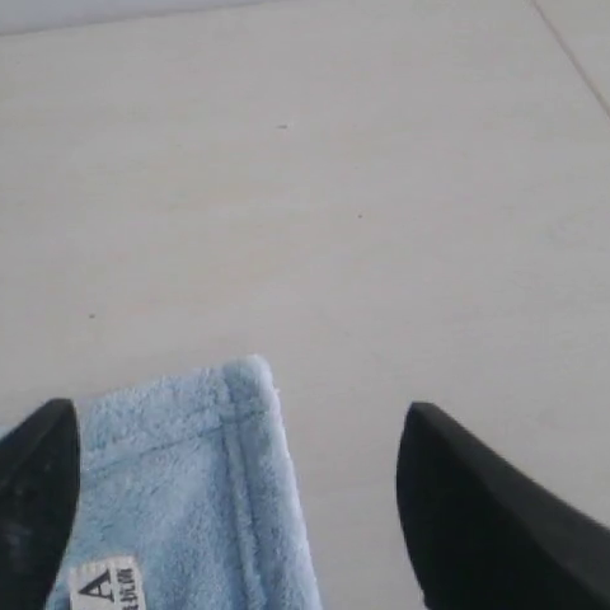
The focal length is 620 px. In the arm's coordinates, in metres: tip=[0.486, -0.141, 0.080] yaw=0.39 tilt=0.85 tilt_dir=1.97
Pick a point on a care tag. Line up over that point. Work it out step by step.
Care tag: pixel (108, 587)
Where the gripper would land: (239, 516)
Gap right in the image ~ -0.040 m
Gap up in the image ~ -0.021 m
Image right, in the arm's axes = (cos(yaw), sin(yaw)) = (cos(0.39), sin(0.39)) = (0.925, 0.380)
Image up, in the arm's axes = (-sin(yaw), cos(yaw)) = (-0.380, 0.925)
Move = gap right * image right + gap up * image up = -0.040 * (0.925, 0.380) + (-0.021) * (-0.380, 0.925) = (-0.029, -0.035) m
Goal = tip + move = (0.486, -0.141) + (-0.029, -0.035) = (0.457, -0.176) m
Distance to move = sqrt((-0.029)**2 + (-0.035)**2) = 0.045 m
Already lined up (within 0.02 m)? 0.045 >= 0.02, so no
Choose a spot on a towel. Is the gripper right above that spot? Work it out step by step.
Towel: pixel (184, 444)
Where the gripper would land: (239, 516)
Gap right in the image ~ -0.020 m
Gap up in the image ~ 0.023 m
Image right, in the arm's axes = (cos(yaw), sin(yaw)) = (cos(0.39), sin(0.39)) = (0.925, 0.380)
Image up, in the arm's axes = (-sin(yaw), cos(yaw)) = (-0.380, 0.925)
Move = gap right * image right + gap up * image up = -0.020 * (0.925, 0.380) + 0.023 * (-0.380, 0.925) = (-0.027, 0.014) m
Goal = tip + move = (0.486, -0.141) + (-0.027, 0.014) = (0.459, -0.127) m
Distance to move = sqrt((-0.027)**2 + 0.014**2) = 0.030 m
Lined up (within 0.02 m)? 0.030 >= 0.02, so no
